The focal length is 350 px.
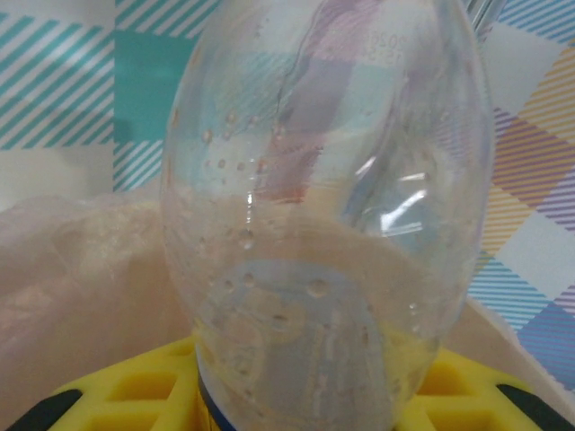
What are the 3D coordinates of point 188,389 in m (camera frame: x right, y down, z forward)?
(-0.017, 0.031, 0.063)

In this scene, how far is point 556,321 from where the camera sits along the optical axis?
46.3 cm

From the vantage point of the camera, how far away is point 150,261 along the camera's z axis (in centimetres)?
17.7

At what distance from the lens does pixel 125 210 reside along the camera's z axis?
0.16m

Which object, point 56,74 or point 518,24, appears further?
point 518,24

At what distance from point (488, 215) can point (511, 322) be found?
160mm

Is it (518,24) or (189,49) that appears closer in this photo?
(189,49)

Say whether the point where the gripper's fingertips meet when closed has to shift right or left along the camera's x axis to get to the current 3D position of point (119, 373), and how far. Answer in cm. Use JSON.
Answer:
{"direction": "left", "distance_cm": 3.2}

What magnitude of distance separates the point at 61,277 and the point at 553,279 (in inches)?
21.57

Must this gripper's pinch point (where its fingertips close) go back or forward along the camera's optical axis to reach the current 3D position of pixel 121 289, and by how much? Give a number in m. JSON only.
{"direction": "forward", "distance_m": 0.082}

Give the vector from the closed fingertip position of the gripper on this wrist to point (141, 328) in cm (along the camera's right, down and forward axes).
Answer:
(-8.0, 2.8, 10.5)

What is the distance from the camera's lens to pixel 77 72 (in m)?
0.24

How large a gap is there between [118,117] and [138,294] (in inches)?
6.22

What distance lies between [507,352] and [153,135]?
0.29 metres

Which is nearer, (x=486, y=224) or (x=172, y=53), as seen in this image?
(x=172, y=53)

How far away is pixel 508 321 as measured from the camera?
507mm

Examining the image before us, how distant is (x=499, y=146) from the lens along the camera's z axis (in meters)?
0.47

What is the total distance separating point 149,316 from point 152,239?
0.05 metres

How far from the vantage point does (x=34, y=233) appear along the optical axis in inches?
5.12

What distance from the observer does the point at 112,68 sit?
249 mm

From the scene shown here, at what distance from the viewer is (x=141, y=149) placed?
1.000 feet

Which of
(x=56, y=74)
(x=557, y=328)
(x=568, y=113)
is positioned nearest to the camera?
(x=56, y=74)

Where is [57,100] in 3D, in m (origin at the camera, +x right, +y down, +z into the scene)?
(-0.155, -0.080, 0.240)

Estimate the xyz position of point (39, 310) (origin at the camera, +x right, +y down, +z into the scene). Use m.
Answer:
(-0.099, 0.038, 0.142)

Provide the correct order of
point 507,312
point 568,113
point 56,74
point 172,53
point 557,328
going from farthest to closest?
point 507,312
point 557,328
point 568,113
point 172,53
point 56,74

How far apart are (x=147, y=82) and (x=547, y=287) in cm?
53.3

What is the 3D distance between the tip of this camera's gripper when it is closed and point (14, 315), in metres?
0.11
